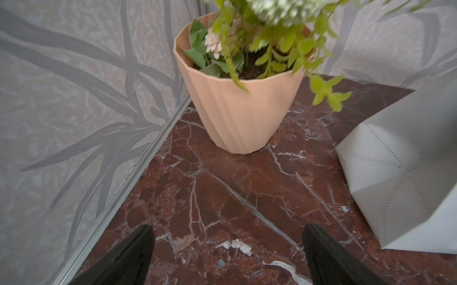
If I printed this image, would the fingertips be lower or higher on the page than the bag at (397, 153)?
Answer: lower
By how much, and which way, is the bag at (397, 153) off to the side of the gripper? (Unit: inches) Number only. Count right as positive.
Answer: +10
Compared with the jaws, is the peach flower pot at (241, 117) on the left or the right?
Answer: right
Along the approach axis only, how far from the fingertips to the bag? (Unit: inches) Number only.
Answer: 5
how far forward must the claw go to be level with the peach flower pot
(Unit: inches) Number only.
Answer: 6
